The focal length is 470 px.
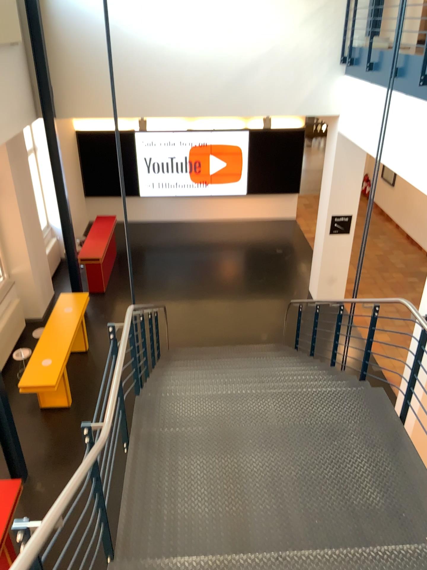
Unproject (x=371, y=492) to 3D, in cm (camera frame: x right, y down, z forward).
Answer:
(107, 144, 321)

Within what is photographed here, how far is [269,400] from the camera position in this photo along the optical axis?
4.05m

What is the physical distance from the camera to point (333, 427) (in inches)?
147

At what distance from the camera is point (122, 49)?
4215 mm

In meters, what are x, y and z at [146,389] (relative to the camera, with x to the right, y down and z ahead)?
(-0.62, 1.05, 4.48)

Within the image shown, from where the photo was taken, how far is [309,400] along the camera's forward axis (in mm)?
4016

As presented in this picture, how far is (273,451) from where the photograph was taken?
3516 mm

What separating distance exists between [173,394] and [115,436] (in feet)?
3.34

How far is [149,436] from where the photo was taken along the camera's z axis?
3.63 m

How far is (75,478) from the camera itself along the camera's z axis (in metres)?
1.77

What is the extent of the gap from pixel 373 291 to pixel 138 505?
2.82m

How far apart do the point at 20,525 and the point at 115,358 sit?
4.45 ft

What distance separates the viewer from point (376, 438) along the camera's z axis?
3.62m

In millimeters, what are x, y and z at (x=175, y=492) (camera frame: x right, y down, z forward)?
(-249, 1437, 3201)

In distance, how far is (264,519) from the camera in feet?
9.96

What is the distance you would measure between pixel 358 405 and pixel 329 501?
1002 mm
